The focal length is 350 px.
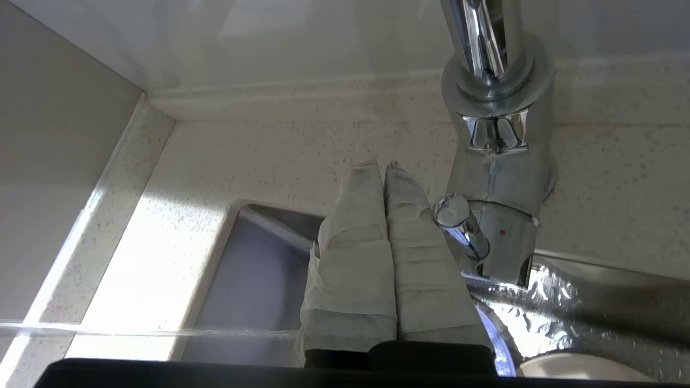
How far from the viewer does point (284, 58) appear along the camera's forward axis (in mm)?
289

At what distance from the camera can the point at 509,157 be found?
6.53 inches

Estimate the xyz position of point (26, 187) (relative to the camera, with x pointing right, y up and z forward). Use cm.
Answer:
(-33.4, 0.7, 36.0)

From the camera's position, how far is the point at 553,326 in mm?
353

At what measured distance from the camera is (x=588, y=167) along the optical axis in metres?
0.22

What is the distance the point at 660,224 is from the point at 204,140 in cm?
42.0

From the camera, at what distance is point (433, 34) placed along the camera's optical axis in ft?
0.73

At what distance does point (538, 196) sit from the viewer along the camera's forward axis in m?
0.17

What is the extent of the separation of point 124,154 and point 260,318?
258 millimetres

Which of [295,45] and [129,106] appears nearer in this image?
[295,45]

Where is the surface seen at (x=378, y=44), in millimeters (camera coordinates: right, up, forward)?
(22, 104, 243)

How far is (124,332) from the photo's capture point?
35.9cm

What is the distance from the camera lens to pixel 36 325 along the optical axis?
14.65 inches

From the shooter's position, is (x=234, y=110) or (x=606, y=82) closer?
(x=606, y=82)

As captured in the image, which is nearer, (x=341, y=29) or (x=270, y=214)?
(x=341, y=29)

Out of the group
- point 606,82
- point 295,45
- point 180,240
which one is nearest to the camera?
point 606,82

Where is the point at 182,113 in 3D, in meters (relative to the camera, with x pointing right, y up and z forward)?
(-0.203, 0.099, 0.430)

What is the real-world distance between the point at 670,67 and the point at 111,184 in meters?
0.51

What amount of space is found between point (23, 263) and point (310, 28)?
0.39 m

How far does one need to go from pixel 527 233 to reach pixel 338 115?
20.0cm

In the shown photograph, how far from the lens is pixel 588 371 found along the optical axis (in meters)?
0.32

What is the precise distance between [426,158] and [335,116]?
0.315 feet

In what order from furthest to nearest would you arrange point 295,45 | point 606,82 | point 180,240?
point 180,240 → point 295,45 → point 606,82
